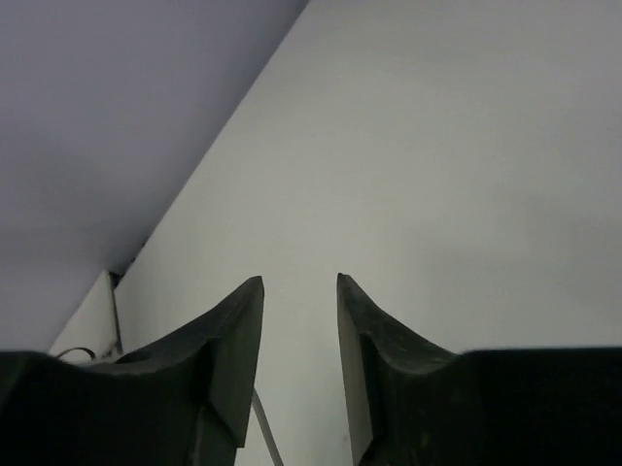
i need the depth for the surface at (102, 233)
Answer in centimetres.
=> ~59.5 cm
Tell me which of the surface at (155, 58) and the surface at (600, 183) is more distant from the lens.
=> the surface at (155, 58)
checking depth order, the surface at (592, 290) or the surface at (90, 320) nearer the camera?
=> the surface at (592, 290)
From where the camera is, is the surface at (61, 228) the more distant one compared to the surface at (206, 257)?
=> yes
